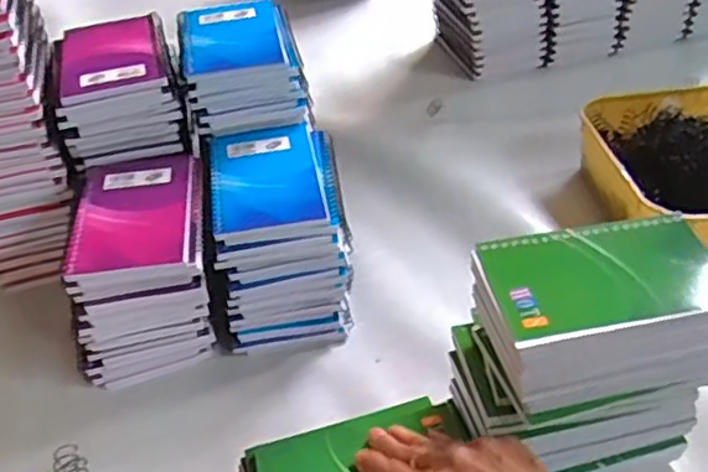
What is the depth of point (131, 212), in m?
0.533
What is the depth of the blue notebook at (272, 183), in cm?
56.5
